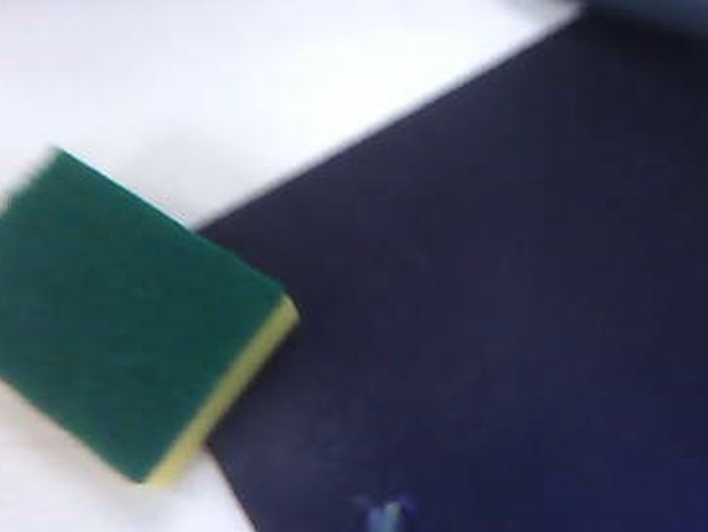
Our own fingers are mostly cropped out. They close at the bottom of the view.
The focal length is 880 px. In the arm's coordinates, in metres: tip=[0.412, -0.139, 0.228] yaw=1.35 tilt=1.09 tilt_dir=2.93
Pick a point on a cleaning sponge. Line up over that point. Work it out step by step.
Cleaning sponge: pixel (130, 327)
Where the gripper would land: below the picture
Gap right in the picture ≈ -0.098 m
Gap up in the picture ≈ 0.089 m
Picture right, in the arm's axes = (cos(yaw), sin(yaw)) = (cos(1.35), sin(1.35)) = (0.219, 0.976)
Picture up, in the arm's axes = (-sin(yaw), cos(yaw)) = (-0.976, 0.219)
Move = gap right × picture right + gap up × picture up = -0.098 × (0.219, 0.976) + 0.089 × (-0.976, 0.219) = (-0.108, -0.076) m
Goal = tip + move = (0.412, -0.139) + (-0.108, -0.076) = (0.304, -0.215) m
Length of the move = √((-0.108)² + (-0.076)²) = 0.132 m
Lined up to begin with (within 0.02 m)? 0.132 ≥ 0.02, so no
